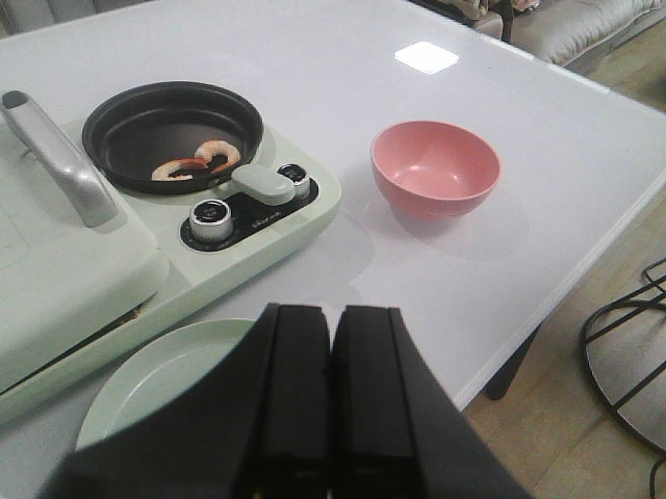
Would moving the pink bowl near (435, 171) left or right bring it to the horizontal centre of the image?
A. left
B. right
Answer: A.
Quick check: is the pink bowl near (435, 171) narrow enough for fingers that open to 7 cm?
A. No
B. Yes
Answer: A.
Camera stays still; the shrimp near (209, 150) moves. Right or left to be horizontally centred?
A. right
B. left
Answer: A.
